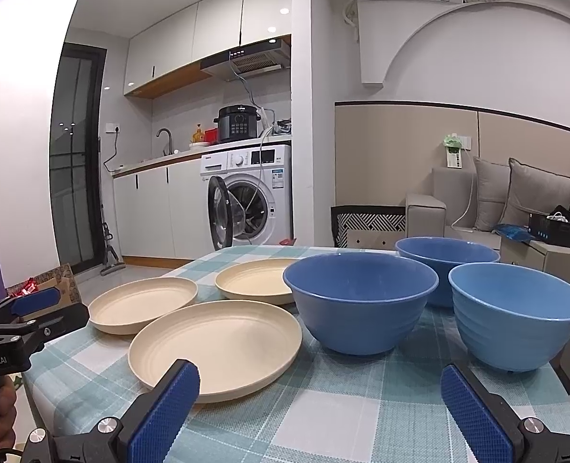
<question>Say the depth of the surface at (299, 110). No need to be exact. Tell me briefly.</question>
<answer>It's about 1.6 m away.</answer>
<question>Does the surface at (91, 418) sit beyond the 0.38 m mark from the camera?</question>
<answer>no</answer>
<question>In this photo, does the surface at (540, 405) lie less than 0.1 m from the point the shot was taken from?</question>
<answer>no</answer>
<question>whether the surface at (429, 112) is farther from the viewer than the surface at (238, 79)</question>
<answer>no</answer>
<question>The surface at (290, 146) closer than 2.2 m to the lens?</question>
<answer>yes</answer>
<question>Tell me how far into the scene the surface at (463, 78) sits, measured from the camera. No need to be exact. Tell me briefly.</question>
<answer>The camera is 1.6 m from the surface at (463, 78).</answer>
